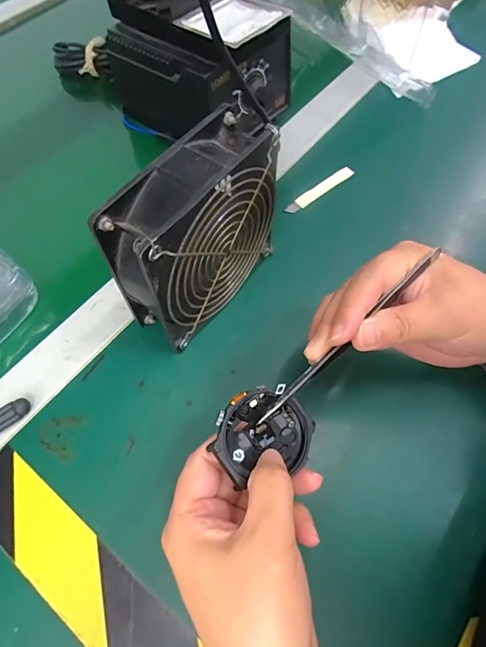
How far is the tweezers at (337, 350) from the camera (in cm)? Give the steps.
Edge pixels: (257, 424), (440, 249)
Physical size across the line of sight ~ 13.5 cm
Size in pixels = sqrt((440 - 257)**2 + (424 - 249)**2) = 253 px
Focal length ~ 390 px
Distance from the camera = focal length * physical size / size in pixels = 390 * 13.5 / 253 = 20.8 cm
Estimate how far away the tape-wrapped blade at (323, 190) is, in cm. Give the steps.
Edge pixels: (286, 212), (350, 169)
Physical size across the line of sight ~ 7.3 cm
Size in pixels = sqrt((350 - 286)**2 + (212 - 169)**2) = 77 px
Distance from the camera = focal length * physical size / size in pixels = 390 * 7.3 / 77 = 37.0 cm
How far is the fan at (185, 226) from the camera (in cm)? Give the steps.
Edge pixels: (278, 134), (122, 295)
Physical size across the line of sight ~ 15.2 cm
Size in pixels = sqrt((278 - 122)**2 + (295 - 134)**2) = 224 px
Distance from the camera = focal length * physical size / size in pixels = 390 * 15.2 / 224 = 26.5 cm
